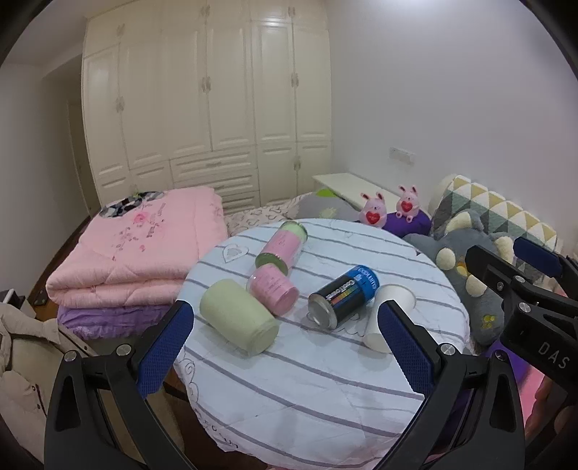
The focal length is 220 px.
From this vantage point, how far off is the folded pink blanket at x=141, y=246?
Answer:
81.5cm
what depth is the small pink jar at x=273, y=286 at
Answer:
33.6cm
Which of the pale green cup at x=238, y=320 or the surface at x=350, y=207 is the shorter distance from the camera?
Answer:
The pale green cup at x=238, y=320
Roughly how far is the small pink jar at x=273, y=286 from the folded pink blanket at x=141, y=246 in the actual scene?
Answer:
76.5cm
